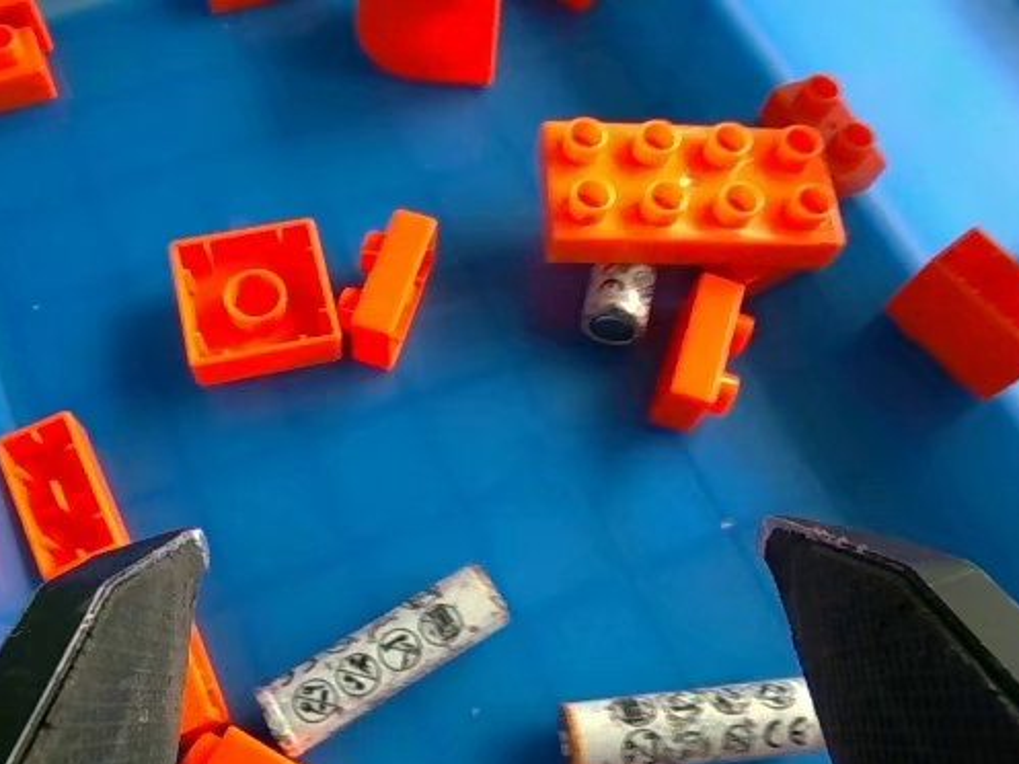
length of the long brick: 5.9 centimeters
